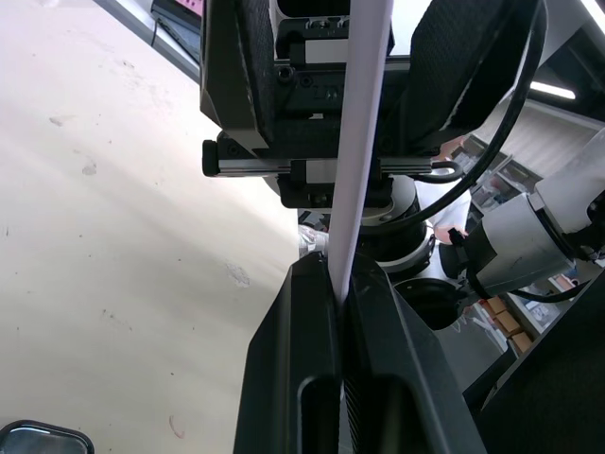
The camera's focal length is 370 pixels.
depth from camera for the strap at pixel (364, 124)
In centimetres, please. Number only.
6.0
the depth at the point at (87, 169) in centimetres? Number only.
27.0
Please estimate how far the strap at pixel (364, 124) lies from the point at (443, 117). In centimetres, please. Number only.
2.5
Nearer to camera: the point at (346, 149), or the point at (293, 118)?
point at (346, 149)
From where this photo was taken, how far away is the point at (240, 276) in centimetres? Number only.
30.5
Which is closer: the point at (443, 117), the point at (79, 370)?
point at (443, 117)
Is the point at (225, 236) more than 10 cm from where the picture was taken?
yes
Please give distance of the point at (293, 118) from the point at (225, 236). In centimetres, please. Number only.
23.0
